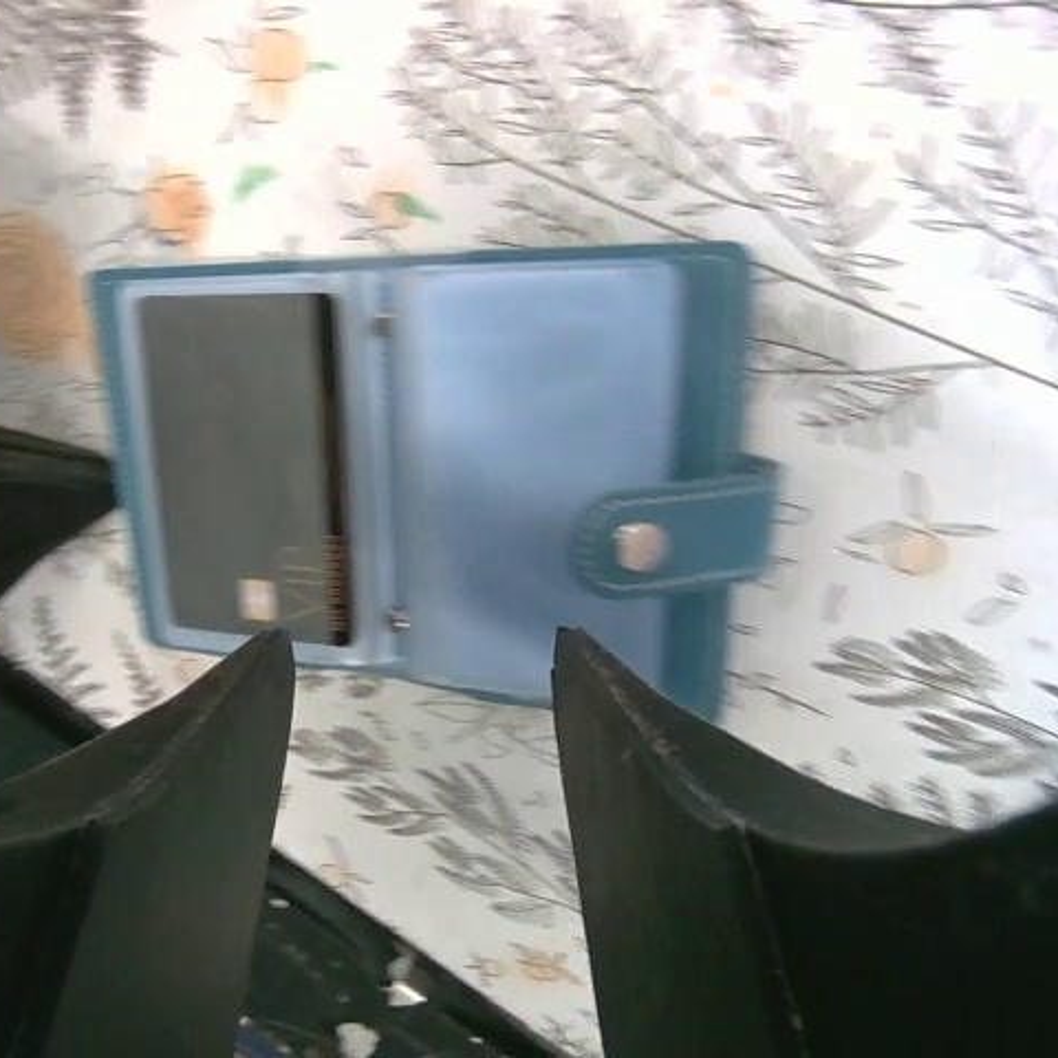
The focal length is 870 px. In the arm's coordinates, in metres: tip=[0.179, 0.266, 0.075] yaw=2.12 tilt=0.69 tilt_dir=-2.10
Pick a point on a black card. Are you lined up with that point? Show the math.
Black card: at (239, 364)
Where the gripper would land if lowered straight down: (507, 567)
Offset right in the image ≈ -0.066 m
Offset up in the image ≈ 0.044 m
Image right, in the arm's axes = (cos(yaw), sin(yaw)) = (cos(2.12), sin(2.12)) = (-0.522, 0.853)
Image up, in the arm's axes = (-sin(yaw), cos(yaw)) = (-0.853, -0.522)
Move = offset right × image right + offset up × image up = -0.066 × (-0.522, 0.853) + 0.044 × (-0.853, -0.522) = (-0.003, -0.079) m
New position = tip + move = (0.179, 0.266) + (-0.003, -0.079) = (0.176, 0.187) m
Distance to move = √((-0.003)² + (-0.079)²) = 0.079 m
Lined up (within 0.02 m)? 0.079 ≥ 0.02, so no
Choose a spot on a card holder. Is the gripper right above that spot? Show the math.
Card holder: at (523, 417)
Where the gripper would land if lowered straight down: (507, 567)
Offset right in the image ≈ 0.003 m
Offset up in the image ≈ 0.035 m
Image right, in the arm's axes = (cos(yaw), sin(yaw)) = (cos(2.12), sin(2.12)) = (-0.522, 0.853)
Image up, in the arm's axes = (-sin(yaw), cos(yaw)) = (-0.853, -0.522)
Move = offset right × image right + offset up × image up = 0.003 × (-0.522, 0.853) + 0.035 × (-0.853, -0.522) = (-0.031, -0.016) m
New position = tip + move = (0.179, 0.266) + (-0.031, -0.016) = (0.148, 0.250) m
Distance to move = √((-0.031)² + (-0.016)²) = 0.035 m
Lined up (within 0.02 m)? 0.035 ≥ 0.02, so no
